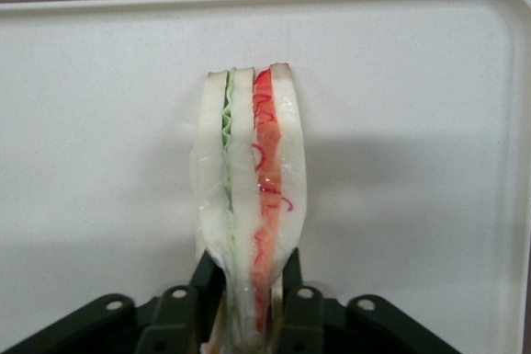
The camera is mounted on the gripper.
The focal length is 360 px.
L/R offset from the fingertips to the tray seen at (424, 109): Right: 10.0cm.
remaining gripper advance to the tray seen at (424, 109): 6.1cm.
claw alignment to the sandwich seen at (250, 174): Left: 0.0cm, then up: 4.5cm.
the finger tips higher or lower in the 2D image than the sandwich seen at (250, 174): Lower.
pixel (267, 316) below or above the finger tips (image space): Below.
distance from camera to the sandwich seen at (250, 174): 14.8cm.
